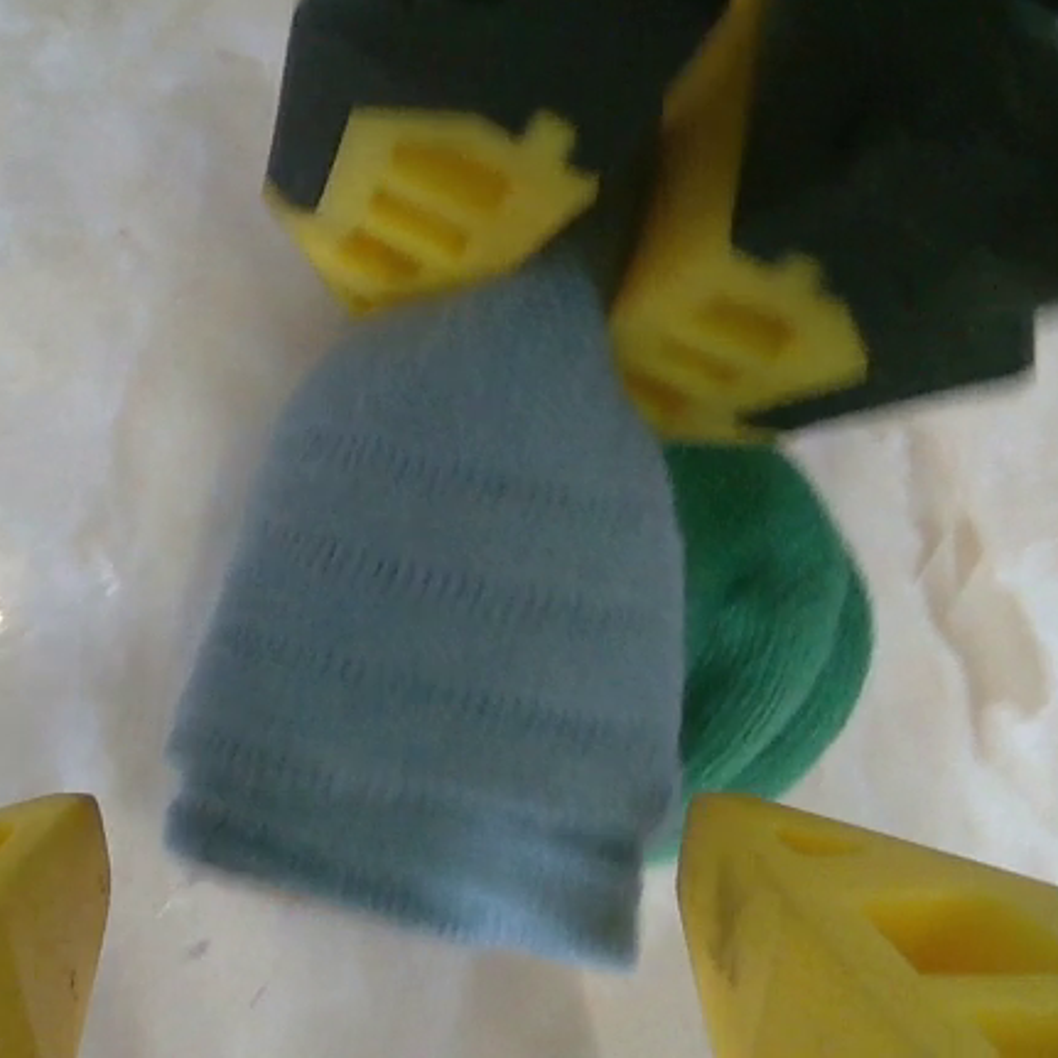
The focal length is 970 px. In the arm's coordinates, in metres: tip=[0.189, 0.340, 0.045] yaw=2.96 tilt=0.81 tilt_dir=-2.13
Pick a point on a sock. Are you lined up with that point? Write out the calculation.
Sock: pixel (450, 617)
Spot straight below the gripper: (394, 844)
Gap right in the image ≈ 0.002 m
Gap up in the image ≈ 0.021 m
Image right, in the arm's axes = (cos(yaw), sin(yaw)) = (cos(2.96), sin(2.96)) = (-0.984, 0.181)
Image up, in the arm's axes = (-sin(yaw), cos(yaw)) = (-0.181, -0.984)
Move = gap right × image right + gap up × image up = 0.002 × (-0.984, 0.181) + 0.021 × (-0.181, -0.984) = (-0.006, -0.020) m
New position = tip + move = (0.189, 0.340) + (-0.006, -0.020) = (0.183, 0.320) m
Length of the move = √((-0.006)² + (-0.020)²) = 0.021 m
Lined up (within 0.02 m)? 0.021 ≥ 0.02, so no
